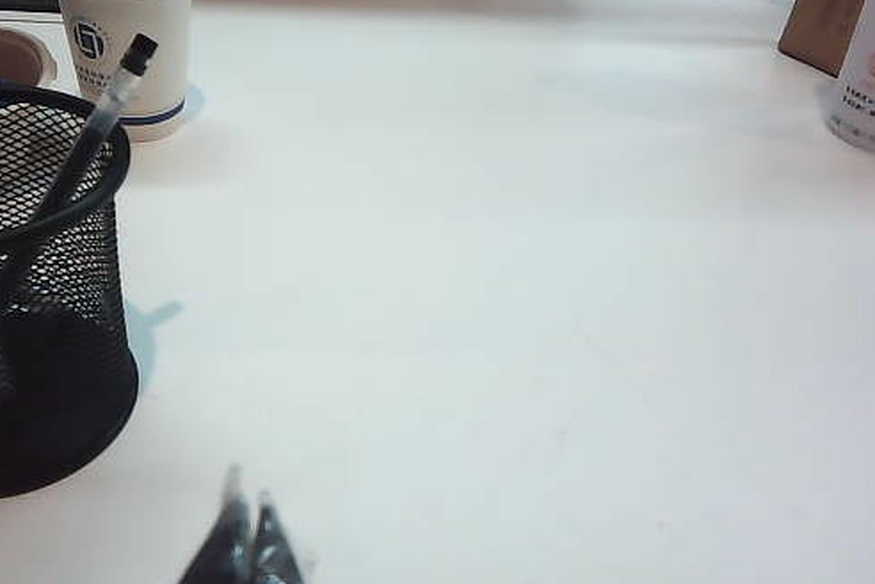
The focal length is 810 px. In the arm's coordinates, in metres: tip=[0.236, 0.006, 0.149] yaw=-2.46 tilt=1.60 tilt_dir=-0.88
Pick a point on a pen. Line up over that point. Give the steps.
Pen: pixel (80, 157)
Where the gripper would land: below the picture
Gap right in the picture: about -0.065 m
Gap up in the picture: about 0.147 m
Picture right, in the arm's axes = (cos(yaw), sin(yaw)) = (cos(-2.46), sin(-2.46)) = (-0.777, -0.630)
Picture up, in the arm's axes = (-sin(yaw), cos(yaw)) = (0.630, -0.777)
Move = gap right * picture right + gap up * picture up = -0.065 * (-0.777, -0.630) + 0.147 * (0.630, -0.777) = (0.143, -0.073) m
New position = tip + move = (0.236, 0.006) + (0.143, -0.073) = (0.379, -0.067) m
Length of the move = sqrt(0.143^2 + (-0.073)^2) = 0.161 m
Already lined up (within 0.02 m)? 0.161 >= 0.02, so no
